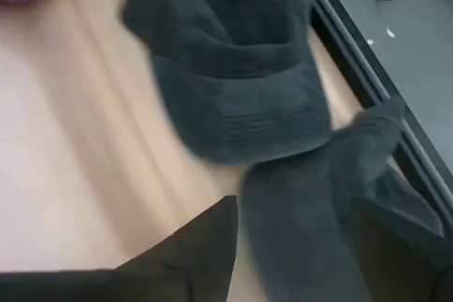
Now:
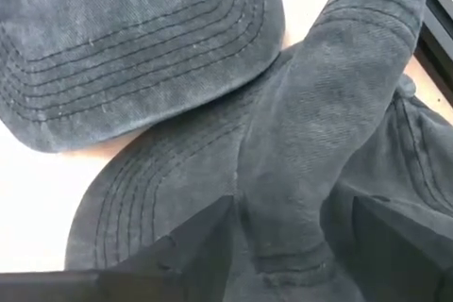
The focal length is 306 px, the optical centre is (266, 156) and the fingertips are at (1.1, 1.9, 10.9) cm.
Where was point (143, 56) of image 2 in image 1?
[287, 124]
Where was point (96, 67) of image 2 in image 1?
[261, 125]
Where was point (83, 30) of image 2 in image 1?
[257, 108]
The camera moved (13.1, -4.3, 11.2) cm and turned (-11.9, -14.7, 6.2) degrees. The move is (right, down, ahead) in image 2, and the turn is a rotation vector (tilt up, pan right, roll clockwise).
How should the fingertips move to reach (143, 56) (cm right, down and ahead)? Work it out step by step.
In image 1: (287, 124)
Lens distortion: small
Without the rotation = (287, 124) rotated by (11.9, 14.7, -6.2) degrees = (365, 47)
Shift in x = 365 - 143 = 222 px
Pixels from centre = 365 - 266 = 99 px
Depth = (focal length * move right - pixels from centre * move ahead) / shift = (306 * 13.1 - 99 * 11.2) / 222 = (4008.6 - 1108.8) / 222 = 2899.8 / 222 = 13.1 cm
Right of the camera = (x - centre x) * depth / focal length = (143 - 266) * 13.1 / 306 = -5.3 cm
Down from the camera = (y - centre y) * depth / focal length = (56 - 156) * 13.1 / 306 = -4.3 cm
Offset = (right, down, depth) - fingertips = (-5.3, -4.3, 13.1) - (1.1, 1.9, 10.9) = (-6.4, -6.2, 2.2) cm
Between the fingers? no
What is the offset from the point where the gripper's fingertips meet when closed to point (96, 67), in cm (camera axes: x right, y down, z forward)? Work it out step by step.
In image 1: (261, 125)
Lens distortion: small
Without the rotation = (261, 125) rotated by (11.9, 14.7, -6.2) degrees = (335, 53)
Shift in x = 335 - 96 = 239 px
Pixels from centre = 335 - 266 = 69 px
Depth = (focal length * move right - pixels from centre * move ahead) / shift = (306 * 13.1 - 69 * 11.2) / 239 = (4008.6 - 772.8) / 239 = 3235.8 / 239 = 13.5 cm
Right of the camera = (x - centre x) * depth / focal length = (96 - 266) * 13.5 / 306 = -7.5 cm
Down from the camera = (y - centre y) * depth / focal length = (67 - 156) * 13.5 / 306 = -3.9 cm
Offset = (right, down, depth) - fingertips = (-7.5, -3.9, 13.5) - (1.1, 1.9, 10.9) = (-8.6, -5.8, 2.6) cm
Between the fingers? no
